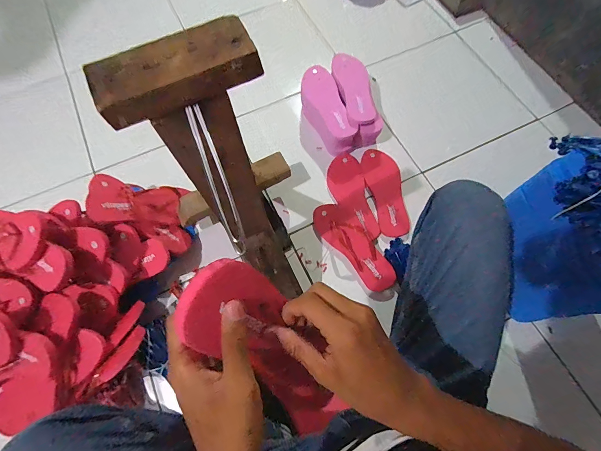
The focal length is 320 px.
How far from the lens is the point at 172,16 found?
111.9 centimetres

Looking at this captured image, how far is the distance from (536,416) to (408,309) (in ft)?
1.455

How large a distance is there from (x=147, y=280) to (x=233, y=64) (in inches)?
21.73

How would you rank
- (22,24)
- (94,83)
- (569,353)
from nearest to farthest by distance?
(94,83) < (569,353) < (22,24)

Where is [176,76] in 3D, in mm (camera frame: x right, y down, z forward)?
(-98, -118, 250)

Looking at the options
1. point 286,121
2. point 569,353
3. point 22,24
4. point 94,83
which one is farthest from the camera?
point 22,24

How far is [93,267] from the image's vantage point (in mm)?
596

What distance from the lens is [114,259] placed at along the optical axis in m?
0.629

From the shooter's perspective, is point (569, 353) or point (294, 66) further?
point (294, 66)

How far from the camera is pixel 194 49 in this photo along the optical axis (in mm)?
253

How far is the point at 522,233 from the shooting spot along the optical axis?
0.623 m

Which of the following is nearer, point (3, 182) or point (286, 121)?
point (286, 121)

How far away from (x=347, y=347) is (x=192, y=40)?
0.908ft

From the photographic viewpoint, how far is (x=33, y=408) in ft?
1.763

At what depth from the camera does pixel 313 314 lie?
0.266m

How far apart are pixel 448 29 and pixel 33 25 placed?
4.390ft

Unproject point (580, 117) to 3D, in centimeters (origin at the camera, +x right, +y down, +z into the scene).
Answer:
(79.4, -30.8, 89.7)

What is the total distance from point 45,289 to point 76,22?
998 millimetres

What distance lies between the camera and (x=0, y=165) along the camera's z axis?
1.077 metres

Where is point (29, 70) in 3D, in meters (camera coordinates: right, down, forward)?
(-0.922, -0.528, 1.073)

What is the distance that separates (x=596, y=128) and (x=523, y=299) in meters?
0.591

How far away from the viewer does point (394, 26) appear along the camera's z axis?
108.8 cm

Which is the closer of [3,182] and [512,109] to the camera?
[512,109]
